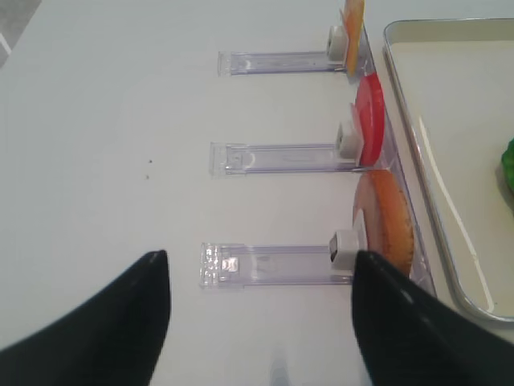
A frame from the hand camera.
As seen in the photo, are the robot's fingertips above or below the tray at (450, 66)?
Below
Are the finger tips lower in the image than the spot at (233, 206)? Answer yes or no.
Yes
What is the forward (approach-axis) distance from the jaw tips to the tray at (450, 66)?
37.4 cm
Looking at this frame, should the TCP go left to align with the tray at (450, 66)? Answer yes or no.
No
